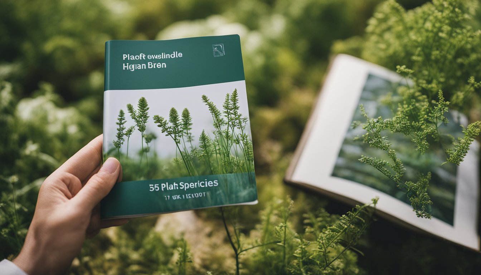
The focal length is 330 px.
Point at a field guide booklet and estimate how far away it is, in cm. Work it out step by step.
Location: (177, 126)
Opposite edges: (174, 39), (180, 210)
Span in the image = √((180 - 174)² + (210 - 39)²) = 171 px
True span ≈ 17.5 cm
Depth = focal length · true span / span in the image = 330 · 17.5 / 171 = 33.8 cm
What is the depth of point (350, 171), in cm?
42.1
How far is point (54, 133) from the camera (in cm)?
50.1
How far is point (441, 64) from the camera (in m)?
0.374
